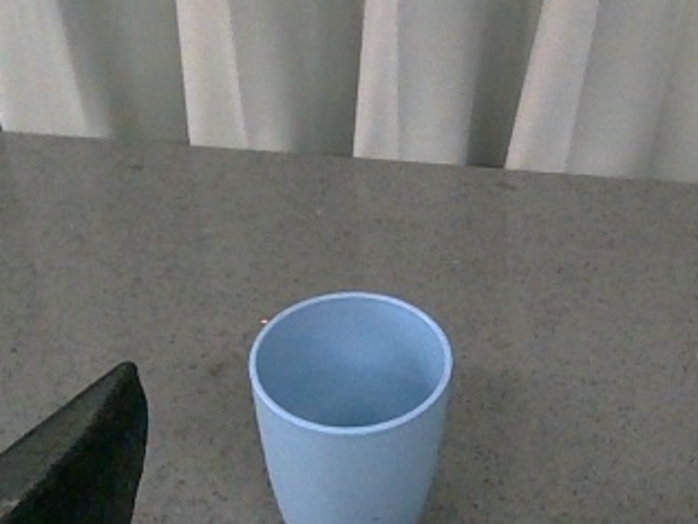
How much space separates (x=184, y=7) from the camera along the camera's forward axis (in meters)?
0.63

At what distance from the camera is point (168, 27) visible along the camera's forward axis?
0.67 m

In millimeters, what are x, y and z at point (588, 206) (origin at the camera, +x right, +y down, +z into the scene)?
(177, -41, 636)

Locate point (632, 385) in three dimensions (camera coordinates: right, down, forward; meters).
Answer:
(0.155, 0.068, 0.475)

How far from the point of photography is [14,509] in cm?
7.7

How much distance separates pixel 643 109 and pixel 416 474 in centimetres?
38.8

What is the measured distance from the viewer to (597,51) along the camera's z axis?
0.59m

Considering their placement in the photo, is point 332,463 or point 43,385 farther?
point 43,385

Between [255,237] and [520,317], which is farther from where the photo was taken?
[255,237]

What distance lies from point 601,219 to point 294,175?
0.768 feet

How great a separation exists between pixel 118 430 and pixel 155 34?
0.63 metres

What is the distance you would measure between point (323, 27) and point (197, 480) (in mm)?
354

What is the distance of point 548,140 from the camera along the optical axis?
636mm

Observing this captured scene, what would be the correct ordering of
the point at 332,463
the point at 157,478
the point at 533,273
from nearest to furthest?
the point at 332,463 < the point at 157,478 < the point at 533,273

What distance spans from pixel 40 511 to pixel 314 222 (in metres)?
0.55

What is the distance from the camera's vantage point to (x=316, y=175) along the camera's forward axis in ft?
2.24

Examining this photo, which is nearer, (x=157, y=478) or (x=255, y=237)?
(x=157, y=478)

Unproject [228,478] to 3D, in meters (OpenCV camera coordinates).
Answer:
(-0.057, 0.103, 0.435)

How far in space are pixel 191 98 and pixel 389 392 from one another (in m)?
0.36

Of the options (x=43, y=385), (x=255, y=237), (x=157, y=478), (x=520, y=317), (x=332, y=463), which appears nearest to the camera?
(x=332, y=463)

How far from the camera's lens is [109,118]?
28.57 inches

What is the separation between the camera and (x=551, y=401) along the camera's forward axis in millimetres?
468

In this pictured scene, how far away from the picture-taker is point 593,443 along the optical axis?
0.44m
